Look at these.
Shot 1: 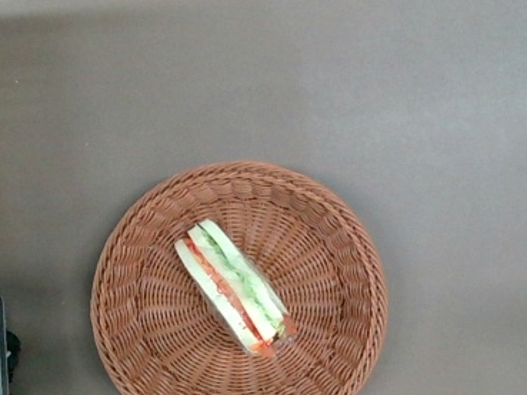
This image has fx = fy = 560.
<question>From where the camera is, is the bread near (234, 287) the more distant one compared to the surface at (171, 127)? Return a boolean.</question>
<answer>False</answer>
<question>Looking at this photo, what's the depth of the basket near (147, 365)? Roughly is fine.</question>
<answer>Roughly 0.57 meters.</answer>
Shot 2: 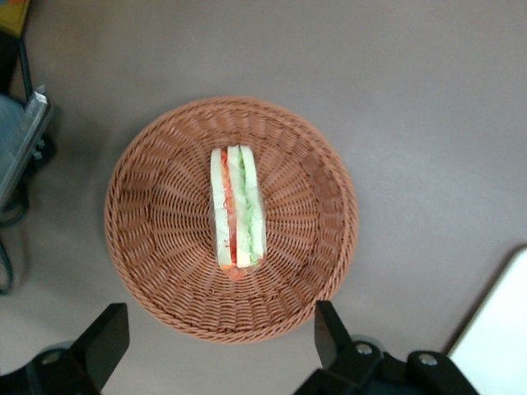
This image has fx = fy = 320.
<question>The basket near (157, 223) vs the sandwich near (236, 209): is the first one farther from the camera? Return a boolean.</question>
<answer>True</answer>
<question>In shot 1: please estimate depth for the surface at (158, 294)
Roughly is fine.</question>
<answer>It's roughly 0.58 meters from the lens.</answer>
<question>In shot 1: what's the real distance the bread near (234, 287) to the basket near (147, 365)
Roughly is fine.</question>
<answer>About 0.15 meters, straight-line.</answer>
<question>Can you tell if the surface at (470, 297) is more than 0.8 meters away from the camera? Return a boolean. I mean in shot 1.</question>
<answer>False</answer>
